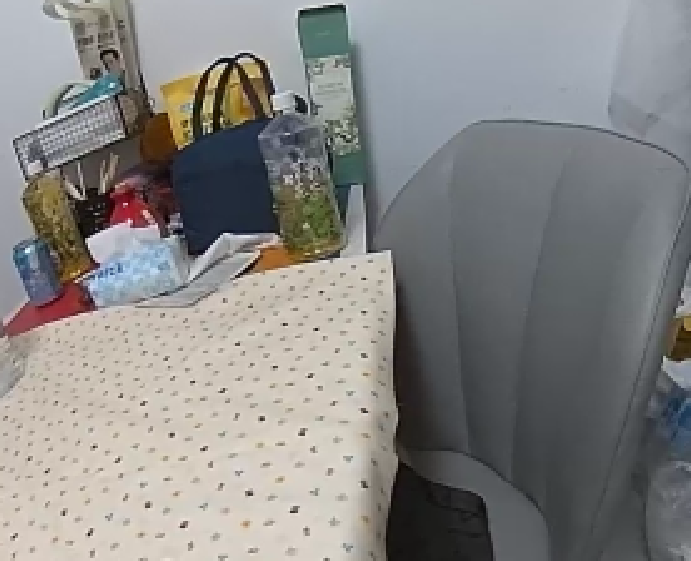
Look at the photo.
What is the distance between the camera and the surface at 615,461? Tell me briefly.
48.5 centimeters.
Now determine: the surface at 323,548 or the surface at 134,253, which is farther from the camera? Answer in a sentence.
The surface at 134,253 is more distant.
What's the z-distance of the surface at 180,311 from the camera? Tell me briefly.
77.3 centimeters or so.
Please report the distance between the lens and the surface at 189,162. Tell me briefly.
Maybe 89.1 centimeters.
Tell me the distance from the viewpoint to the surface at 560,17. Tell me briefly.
Approximately 106.4 centimeters.
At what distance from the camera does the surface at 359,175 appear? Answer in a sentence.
That's 116.5 centimeters.
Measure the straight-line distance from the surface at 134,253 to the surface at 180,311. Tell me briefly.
~14.0 centimeters
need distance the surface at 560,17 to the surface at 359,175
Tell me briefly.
Straight line: 51.5 centimeters.
